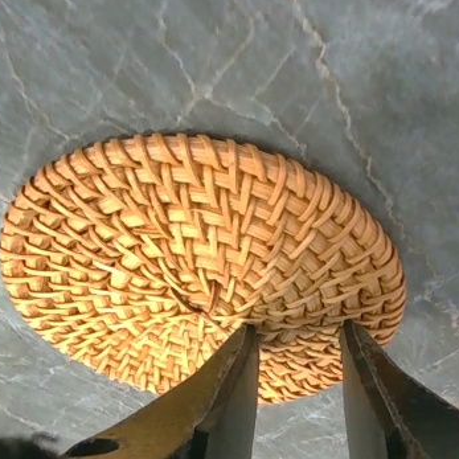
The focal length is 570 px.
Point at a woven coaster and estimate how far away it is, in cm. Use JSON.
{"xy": [177, 237], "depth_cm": 12.4}
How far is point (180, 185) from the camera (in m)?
0.12
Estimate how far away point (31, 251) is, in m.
0.13
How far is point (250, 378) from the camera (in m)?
0.12
